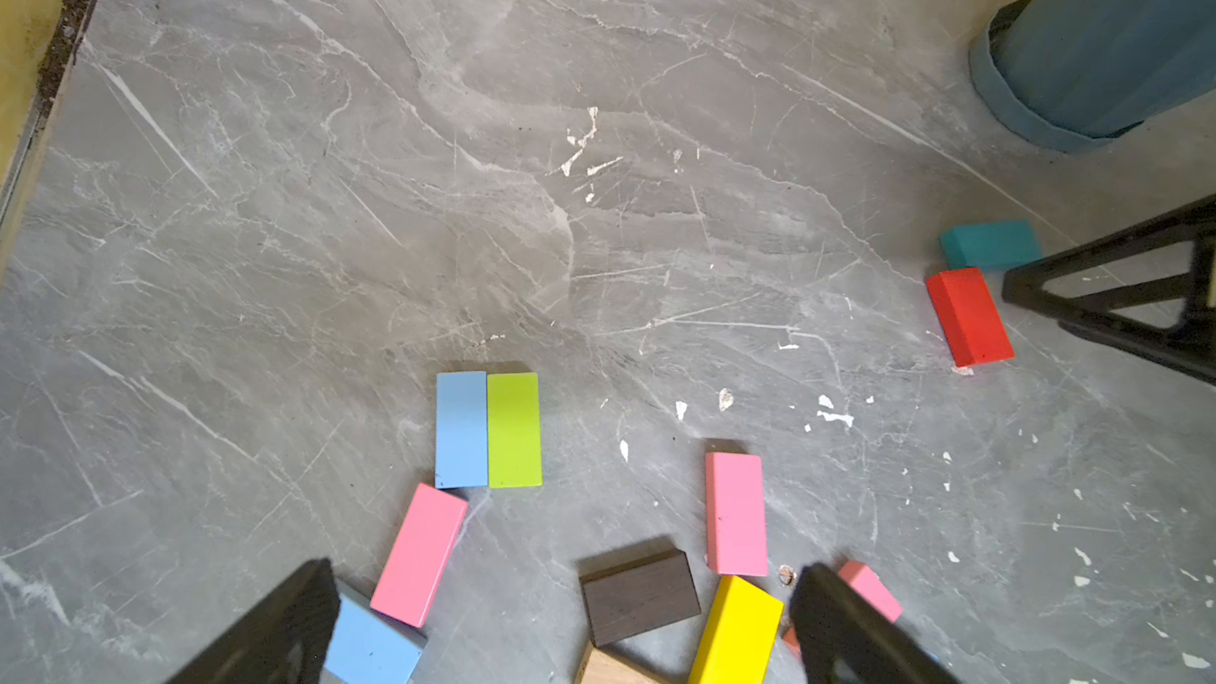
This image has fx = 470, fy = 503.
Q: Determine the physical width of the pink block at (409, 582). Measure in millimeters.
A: about 29 mm
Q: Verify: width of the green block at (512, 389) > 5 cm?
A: no
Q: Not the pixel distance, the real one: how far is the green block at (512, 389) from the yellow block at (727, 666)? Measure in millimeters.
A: about 176 mm
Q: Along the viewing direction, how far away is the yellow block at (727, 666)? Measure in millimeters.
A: about 244 mm
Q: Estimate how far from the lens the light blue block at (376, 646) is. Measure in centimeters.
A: about 23.4 cm
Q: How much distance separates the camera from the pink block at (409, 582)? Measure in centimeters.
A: about 24.3 cm
